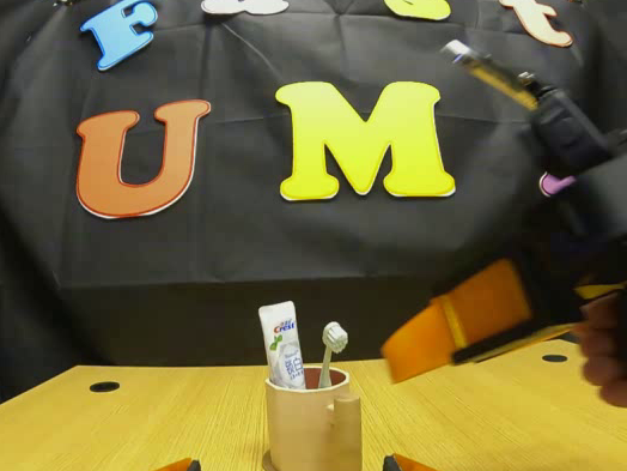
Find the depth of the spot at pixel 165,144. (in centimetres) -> 71.1 cm
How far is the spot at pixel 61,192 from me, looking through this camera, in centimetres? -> 65.5 cm
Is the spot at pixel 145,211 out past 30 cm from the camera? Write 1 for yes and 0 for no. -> 1
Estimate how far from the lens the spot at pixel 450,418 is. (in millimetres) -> 378 mm
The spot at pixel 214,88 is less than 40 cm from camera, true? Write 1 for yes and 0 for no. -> 0
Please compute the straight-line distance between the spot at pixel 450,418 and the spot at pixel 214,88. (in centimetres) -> 79.7 cm
